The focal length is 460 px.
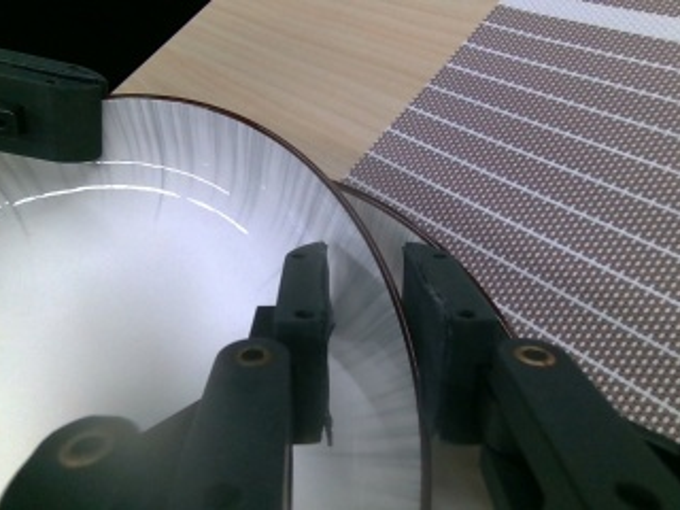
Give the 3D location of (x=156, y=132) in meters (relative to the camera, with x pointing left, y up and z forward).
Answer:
(0.053, 0.035, 0.131)

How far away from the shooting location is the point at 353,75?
20.2 centimetres

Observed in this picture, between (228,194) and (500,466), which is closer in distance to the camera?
(500,466)

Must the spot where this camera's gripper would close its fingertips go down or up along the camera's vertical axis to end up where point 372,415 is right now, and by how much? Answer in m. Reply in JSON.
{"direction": "down", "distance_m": 0.026}

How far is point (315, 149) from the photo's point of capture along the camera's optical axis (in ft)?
0.62

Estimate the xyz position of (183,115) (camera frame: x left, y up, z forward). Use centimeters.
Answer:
(4.3, 3.8, 12.5)

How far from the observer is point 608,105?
15.7cm

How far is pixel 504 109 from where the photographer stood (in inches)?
6.65

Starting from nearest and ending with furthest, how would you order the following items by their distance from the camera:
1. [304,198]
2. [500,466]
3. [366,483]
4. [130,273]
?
[500,466] < [366,483] < [304,198] < [130,273]

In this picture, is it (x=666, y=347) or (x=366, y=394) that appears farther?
(x=666, y=347)

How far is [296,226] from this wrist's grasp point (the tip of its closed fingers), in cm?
2.3

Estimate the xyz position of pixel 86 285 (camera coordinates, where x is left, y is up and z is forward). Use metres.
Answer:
(0.091, -0.011, 0.161)

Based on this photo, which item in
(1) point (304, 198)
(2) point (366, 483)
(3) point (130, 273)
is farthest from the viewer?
(3) point (130, 273)

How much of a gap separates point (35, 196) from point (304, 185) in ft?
0.33

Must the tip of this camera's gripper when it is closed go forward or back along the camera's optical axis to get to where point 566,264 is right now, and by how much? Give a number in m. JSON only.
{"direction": "forward", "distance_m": 0.023}

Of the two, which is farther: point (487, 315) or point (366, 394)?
point (366, 394)

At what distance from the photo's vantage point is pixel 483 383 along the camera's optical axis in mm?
73

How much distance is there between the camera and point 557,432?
5.3 cm

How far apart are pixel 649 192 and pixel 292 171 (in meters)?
0.11

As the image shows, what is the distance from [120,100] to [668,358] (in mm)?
157

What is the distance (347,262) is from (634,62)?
5.34 inches

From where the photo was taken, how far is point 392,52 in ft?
0.66

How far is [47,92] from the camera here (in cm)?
12.0

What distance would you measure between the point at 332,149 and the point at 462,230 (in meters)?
0.06

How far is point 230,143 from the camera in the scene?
0.12m

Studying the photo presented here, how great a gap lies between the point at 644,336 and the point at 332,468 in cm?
8.7

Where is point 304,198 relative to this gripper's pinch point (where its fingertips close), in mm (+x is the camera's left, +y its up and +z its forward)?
(14, 20, 2)
